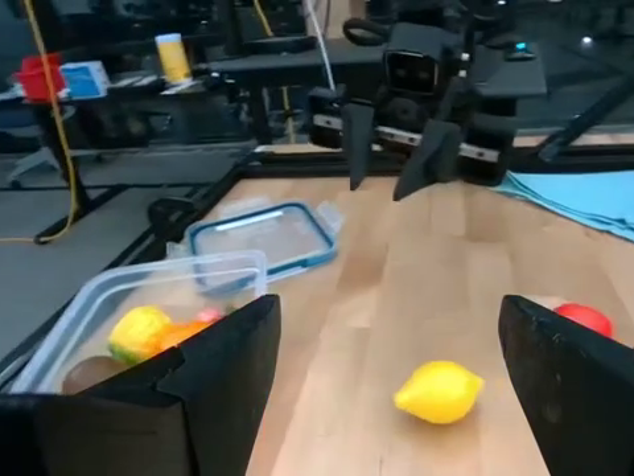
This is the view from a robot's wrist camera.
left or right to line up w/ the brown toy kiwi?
Left
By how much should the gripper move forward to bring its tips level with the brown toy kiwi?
175 millimeters
